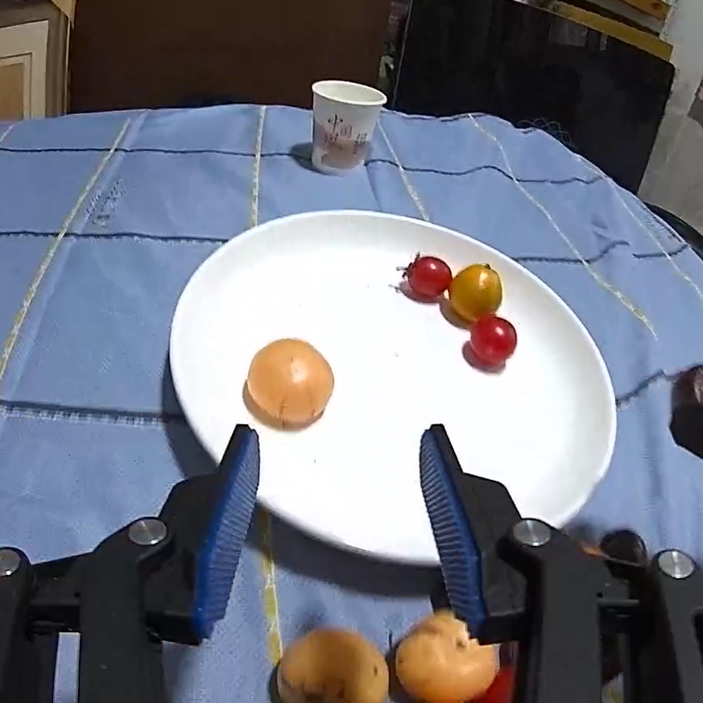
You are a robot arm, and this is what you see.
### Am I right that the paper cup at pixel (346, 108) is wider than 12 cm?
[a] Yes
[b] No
[b] No

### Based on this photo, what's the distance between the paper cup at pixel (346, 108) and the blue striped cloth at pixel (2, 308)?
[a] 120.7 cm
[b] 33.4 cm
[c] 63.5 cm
[b] 33.4 cm

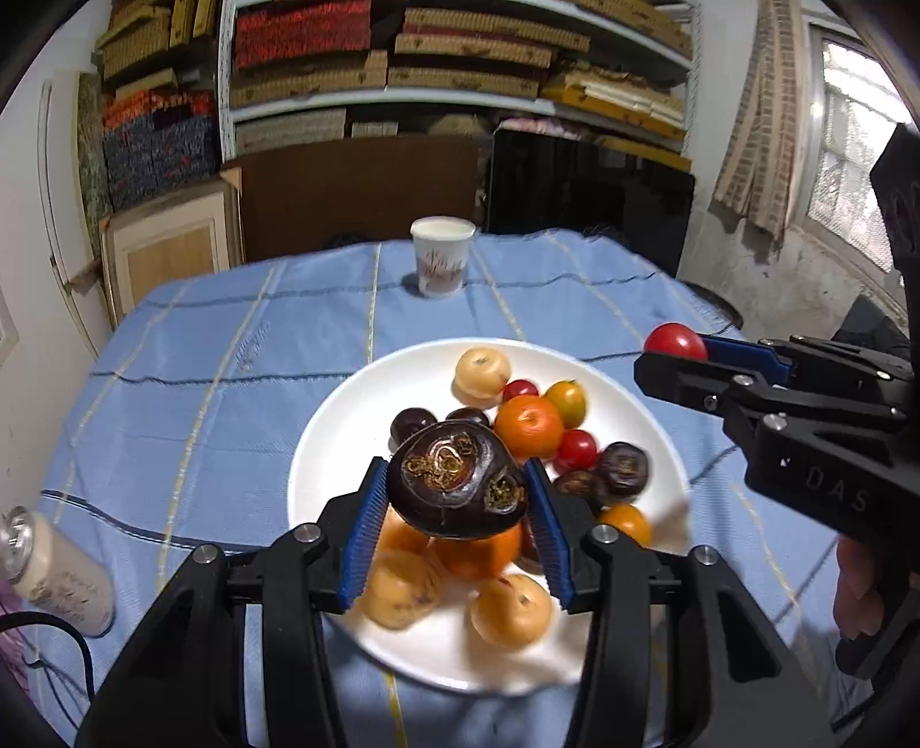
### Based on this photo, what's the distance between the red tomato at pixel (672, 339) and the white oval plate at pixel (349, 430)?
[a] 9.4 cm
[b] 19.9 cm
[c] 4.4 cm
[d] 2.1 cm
[b] 19.9 cm

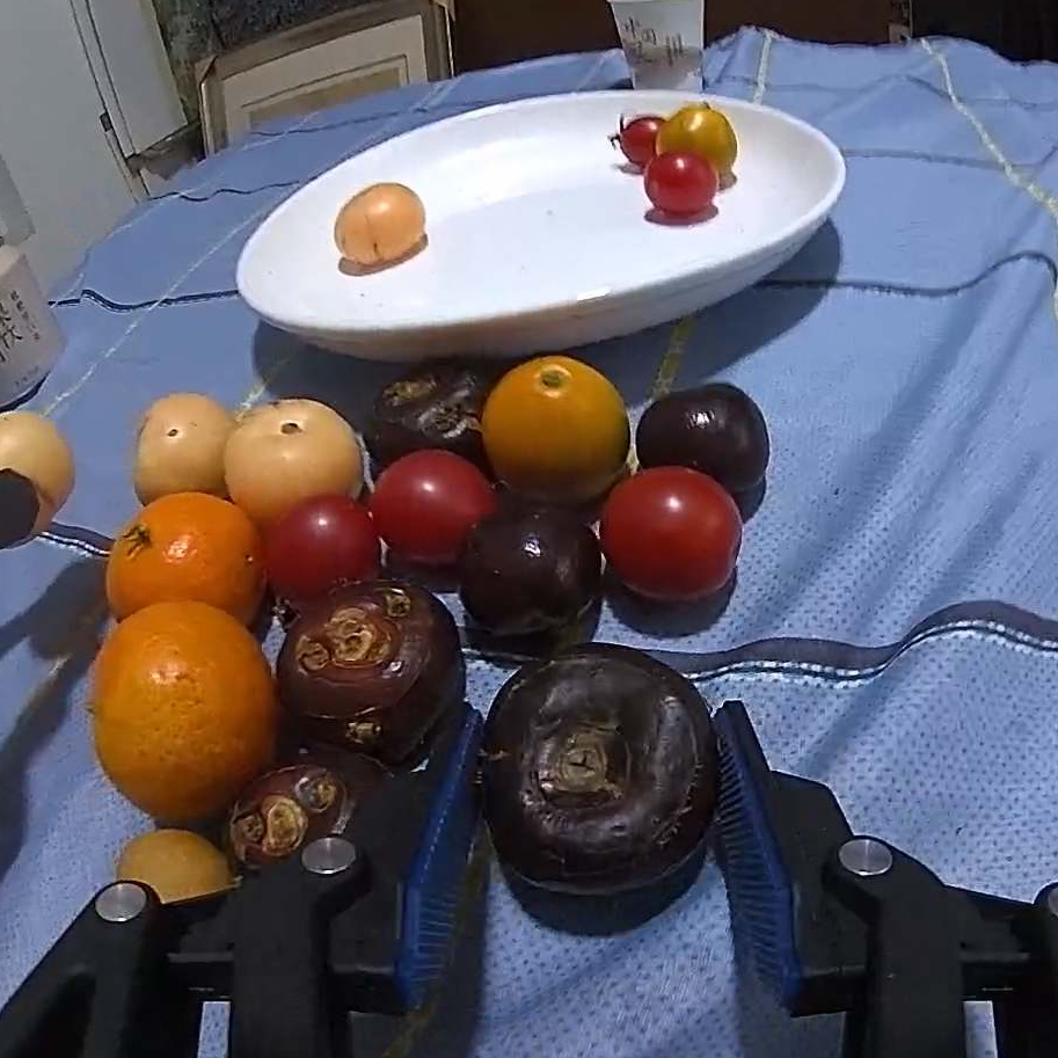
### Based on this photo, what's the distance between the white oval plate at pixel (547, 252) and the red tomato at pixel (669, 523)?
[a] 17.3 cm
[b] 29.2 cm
[a] 17.3 cm

